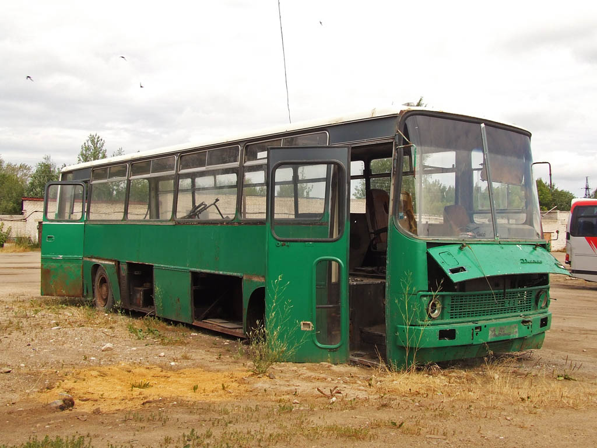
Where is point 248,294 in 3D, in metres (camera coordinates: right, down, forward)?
(-0.69, 0.97, 8.60)

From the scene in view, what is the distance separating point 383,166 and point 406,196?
2149 millimetres

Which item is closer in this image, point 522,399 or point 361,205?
point 522,399

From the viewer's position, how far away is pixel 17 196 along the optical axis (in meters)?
75.5

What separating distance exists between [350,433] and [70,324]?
7.13m

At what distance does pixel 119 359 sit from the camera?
8.06 metres

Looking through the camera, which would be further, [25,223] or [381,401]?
[25,223]

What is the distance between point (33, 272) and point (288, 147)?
18.8 meters

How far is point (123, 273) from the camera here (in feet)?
39.4

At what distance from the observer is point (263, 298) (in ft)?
28.2

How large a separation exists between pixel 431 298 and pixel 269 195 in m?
2.30

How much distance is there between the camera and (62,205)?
13.6 meters

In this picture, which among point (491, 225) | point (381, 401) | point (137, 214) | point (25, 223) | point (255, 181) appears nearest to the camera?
point (381, 401)

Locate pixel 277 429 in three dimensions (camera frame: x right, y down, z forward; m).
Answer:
(-0.17, 1.65, 5.08)

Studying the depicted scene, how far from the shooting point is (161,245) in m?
10.8

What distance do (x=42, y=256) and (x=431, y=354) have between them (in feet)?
31.4

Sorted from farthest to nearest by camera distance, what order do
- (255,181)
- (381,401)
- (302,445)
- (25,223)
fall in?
(25,223), (255,181), (381,401), (302,445)

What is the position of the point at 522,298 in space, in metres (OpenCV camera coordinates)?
(2.68, 0.89, 7.54)

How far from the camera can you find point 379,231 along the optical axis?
30.1 feet

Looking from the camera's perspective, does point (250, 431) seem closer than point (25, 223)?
Yes

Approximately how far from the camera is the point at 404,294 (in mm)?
6727

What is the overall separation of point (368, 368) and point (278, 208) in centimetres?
216

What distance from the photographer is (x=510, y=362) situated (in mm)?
8062
